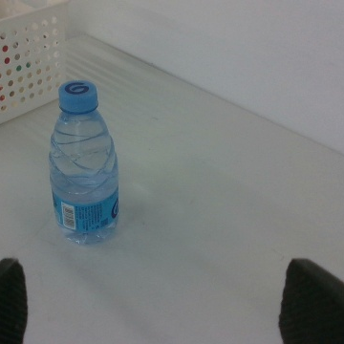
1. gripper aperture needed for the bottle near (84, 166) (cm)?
6 centimeters.
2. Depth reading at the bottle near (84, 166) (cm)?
37 centimeters.
